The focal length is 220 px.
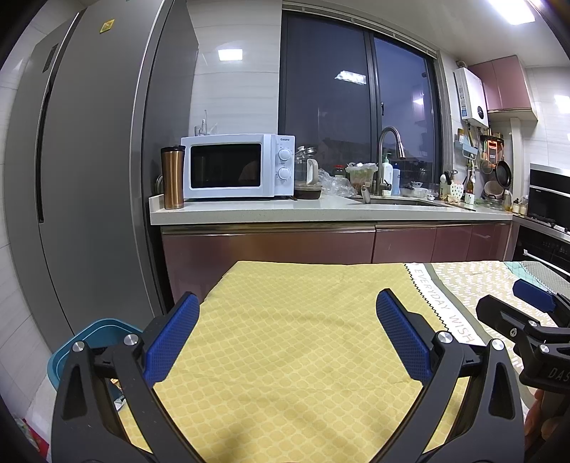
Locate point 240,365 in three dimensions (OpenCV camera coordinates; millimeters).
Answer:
(-50, 143, 198)

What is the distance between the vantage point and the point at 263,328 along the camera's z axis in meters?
0.26

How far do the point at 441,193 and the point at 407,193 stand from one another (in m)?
0.53

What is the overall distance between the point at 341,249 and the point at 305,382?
588mm

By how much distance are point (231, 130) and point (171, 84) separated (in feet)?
1.50

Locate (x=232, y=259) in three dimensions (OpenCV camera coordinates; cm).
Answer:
(-17.5, 9.2, 67.3)

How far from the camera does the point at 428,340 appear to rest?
0.208ft

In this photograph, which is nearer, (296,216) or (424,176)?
(296,216)

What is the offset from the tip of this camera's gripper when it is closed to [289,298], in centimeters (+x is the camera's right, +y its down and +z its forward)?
(0.2, 7.3, 20.8)

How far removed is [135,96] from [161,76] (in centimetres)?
20.9

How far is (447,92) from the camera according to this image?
4.164ft

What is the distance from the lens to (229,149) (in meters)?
0.78

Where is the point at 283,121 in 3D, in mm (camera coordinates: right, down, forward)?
(-31, -668, 1241)

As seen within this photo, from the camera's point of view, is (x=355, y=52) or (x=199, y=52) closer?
(x=199, y=52)

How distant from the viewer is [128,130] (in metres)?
0.43

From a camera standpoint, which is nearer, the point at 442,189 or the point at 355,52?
the point at 355,52

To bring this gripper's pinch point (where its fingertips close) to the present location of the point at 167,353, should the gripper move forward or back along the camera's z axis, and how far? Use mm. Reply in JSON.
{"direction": "back", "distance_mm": 61}

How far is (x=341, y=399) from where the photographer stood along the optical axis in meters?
0.15

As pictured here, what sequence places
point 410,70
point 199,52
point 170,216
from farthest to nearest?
point 410,70, point 199,52, point 170,216

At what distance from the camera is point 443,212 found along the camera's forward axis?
0.80m

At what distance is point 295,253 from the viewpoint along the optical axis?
710mm

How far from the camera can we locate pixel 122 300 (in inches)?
21.07

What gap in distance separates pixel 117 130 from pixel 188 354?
593 millimetres

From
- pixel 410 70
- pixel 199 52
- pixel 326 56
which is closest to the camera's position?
pixel 199 52

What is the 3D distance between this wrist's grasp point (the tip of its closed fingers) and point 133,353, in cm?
9.4

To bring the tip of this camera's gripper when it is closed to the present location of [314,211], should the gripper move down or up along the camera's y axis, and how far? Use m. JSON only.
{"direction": "up", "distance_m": 0.094}

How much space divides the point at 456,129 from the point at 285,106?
1518 millimetres
